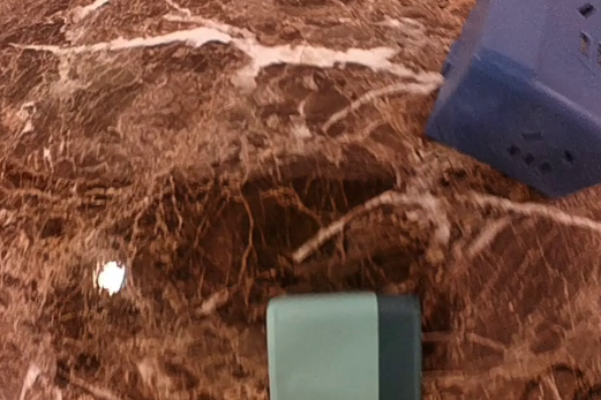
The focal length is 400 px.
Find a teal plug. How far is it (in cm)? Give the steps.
Position in the image: (343, 360)
Edge pixels: (268, 361), (421, 361)
Span in the image = 421 - 268 = 153 px
Real span ≈ 4.5 cm
Distance = focal length · real span / span in the image = 400 · 4.5 / 153 = 11.8 cm
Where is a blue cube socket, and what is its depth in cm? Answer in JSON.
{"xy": [550, 78], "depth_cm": 8.2}
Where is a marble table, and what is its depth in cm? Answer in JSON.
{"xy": [148, 148], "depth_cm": 13.9}
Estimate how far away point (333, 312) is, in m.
0.111
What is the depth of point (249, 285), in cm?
13.6
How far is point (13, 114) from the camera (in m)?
0.140
